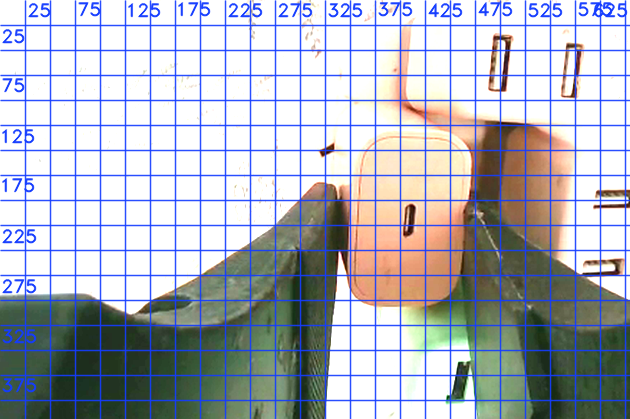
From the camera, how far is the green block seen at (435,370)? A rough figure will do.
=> 13 centimeters
